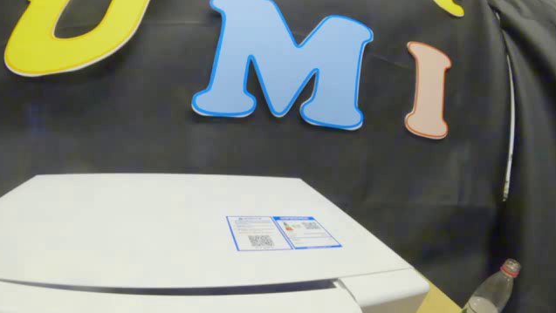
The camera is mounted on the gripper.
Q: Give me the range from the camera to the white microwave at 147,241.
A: Roughly 18.7 cm.
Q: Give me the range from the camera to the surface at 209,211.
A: Roughly 26.4 cm.
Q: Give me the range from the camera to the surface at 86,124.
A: Roughly 42.0 cm.
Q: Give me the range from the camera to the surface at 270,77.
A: Roughly 53.6 cm.
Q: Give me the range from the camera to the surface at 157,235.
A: Roughly 19.9 cm.
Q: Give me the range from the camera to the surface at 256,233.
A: Roughly 22.7 cm.
